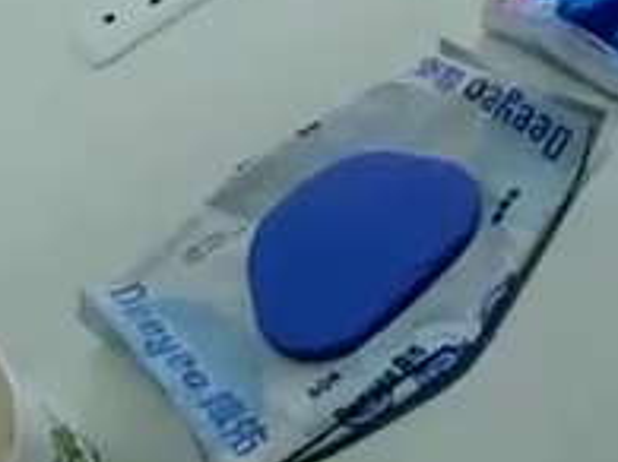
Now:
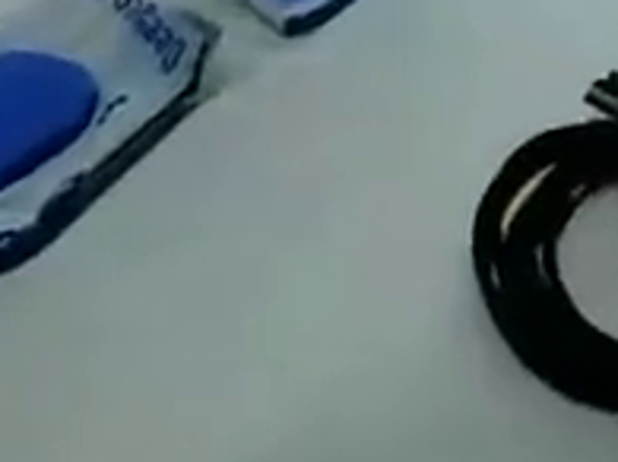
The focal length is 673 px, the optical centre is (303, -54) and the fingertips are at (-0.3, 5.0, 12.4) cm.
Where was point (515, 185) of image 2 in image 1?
out of view
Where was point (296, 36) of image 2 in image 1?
out of view
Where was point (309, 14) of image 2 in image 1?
out of view
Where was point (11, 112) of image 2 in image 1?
[394, 222]
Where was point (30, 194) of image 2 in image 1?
[451, 306]
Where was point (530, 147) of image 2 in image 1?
out of view
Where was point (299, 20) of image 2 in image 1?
out of view
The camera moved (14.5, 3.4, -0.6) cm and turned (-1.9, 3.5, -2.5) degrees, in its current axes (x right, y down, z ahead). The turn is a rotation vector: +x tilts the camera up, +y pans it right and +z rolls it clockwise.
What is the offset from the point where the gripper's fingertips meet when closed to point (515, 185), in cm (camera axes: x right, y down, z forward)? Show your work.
In image 1: out of view, so can't triangulate
Depth ≈ 22.0 cm
Right of the camera ≈ 7.5 cm
Down from the camera ≈ 8.5 cm
From the fingertips = (right, down, depth) - fingertips = (7.5, 8.5, 22.0) - (-0.3, 5.0, 12.4) = (7.8, 3.5, 9.6) cm
Between the fingers? no
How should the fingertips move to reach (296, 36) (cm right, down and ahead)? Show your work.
In image 1: out of view, so can't triangulate
Depth ≈ 30.8 cm
Right of the camera = (x - centre x) * depth / focal length = (296 - 303) * 30.8 / 673 = -0.3 cm
Down from the camera = (y - centre y) * depth / focal length = (36 - (-54)) * 30.8 / 673 = 4.1 cm
From the fingertips = (right, down, depth) - fingertips = (-0.3, 4.1, 30.8) - (-0.3, 5.0, 12.4) = (0.0, -0.9, 18.4) cm
Between the fingers? no
